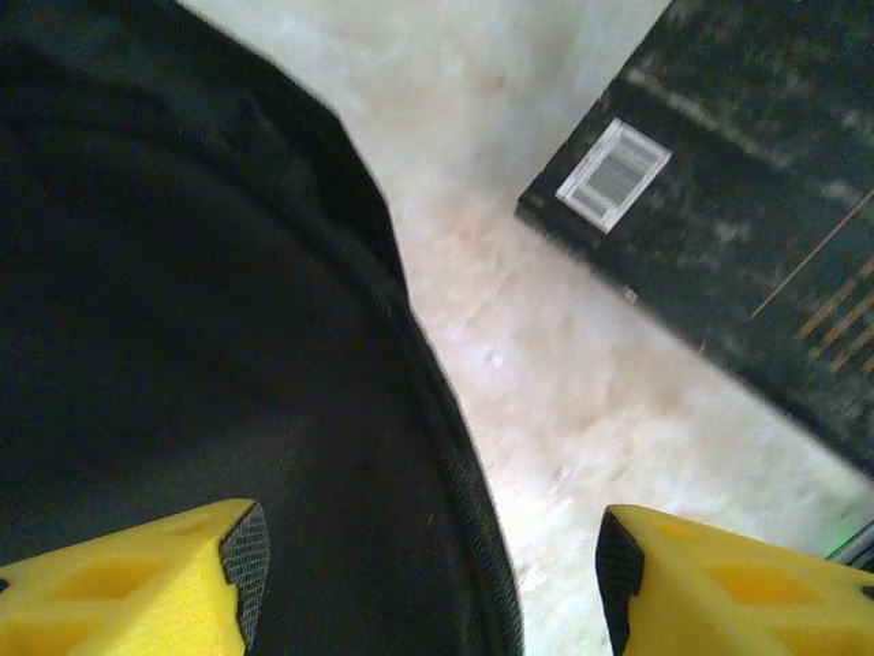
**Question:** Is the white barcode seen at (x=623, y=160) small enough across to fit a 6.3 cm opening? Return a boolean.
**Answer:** True

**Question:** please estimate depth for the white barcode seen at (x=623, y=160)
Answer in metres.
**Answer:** Roughly 0.222 m.

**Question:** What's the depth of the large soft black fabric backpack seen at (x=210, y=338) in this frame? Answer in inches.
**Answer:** 8.6 in, roughly.

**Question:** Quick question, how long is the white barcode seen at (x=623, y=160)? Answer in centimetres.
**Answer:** About 4.0 cm, I think.

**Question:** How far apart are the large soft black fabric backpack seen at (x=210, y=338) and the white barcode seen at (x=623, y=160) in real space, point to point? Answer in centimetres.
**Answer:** Roughly 18.5 cm in a straight line.

